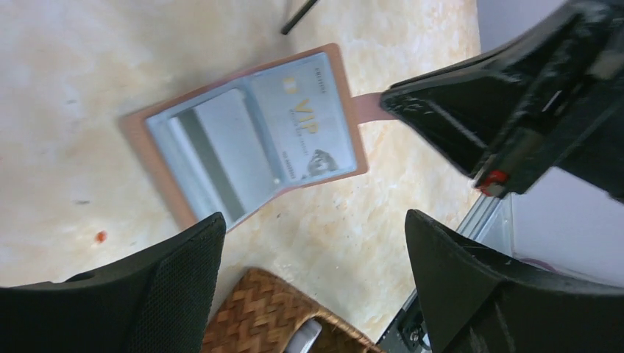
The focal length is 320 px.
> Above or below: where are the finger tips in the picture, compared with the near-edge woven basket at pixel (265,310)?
Above.
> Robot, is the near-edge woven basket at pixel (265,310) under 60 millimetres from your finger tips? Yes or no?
No.
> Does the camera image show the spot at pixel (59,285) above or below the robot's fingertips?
Below.
